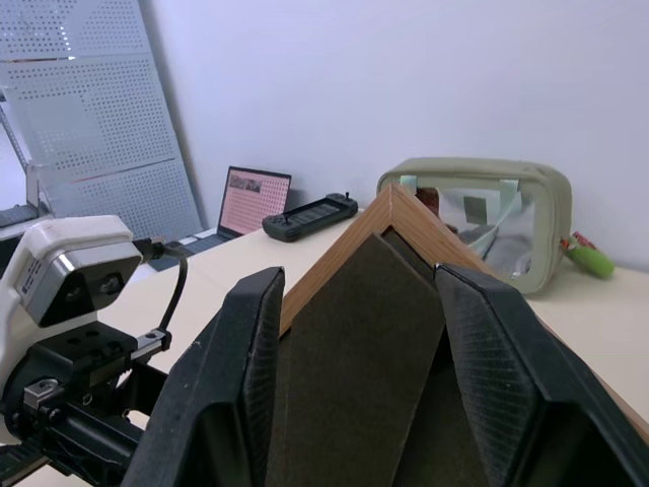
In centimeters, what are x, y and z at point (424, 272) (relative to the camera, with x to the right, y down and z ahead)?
(3.5, 1.0, 13.6)

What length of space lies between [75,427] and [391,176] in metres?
0.565

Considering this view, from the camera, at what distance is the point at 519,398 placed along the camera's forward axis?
6.2cm

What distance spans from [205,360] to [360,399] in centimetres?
8.1

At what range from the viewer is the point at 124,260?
183 millimetres

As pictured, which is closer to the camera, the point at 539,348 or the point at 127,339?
the point at 539,348

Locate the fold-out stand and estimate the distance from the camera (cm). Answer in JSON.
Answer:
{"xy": [355, 336], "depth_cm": 13.6}

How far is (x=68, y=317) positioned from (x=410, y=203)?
15.6 centimetres

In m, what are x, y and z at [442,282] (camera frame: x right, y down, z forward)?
(0.031, 0.010, 0.100)

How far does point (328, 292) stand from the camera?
0.498ft

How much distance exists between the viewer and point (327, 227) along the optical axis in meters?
0.861

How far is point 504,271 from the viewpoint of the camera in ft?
1.833

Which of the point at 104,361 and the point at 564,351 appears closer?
the point at 564,351

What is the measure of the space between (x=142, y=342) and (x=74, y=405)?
51 mm

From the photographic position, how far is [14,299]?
0.548ft

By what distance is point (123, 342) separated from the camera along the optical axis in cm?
19.1

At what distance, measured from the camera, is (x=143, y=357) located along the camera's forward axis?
0.208 m

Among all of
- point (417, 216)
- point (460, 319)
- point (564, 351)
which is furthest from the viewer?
point (417, 216)
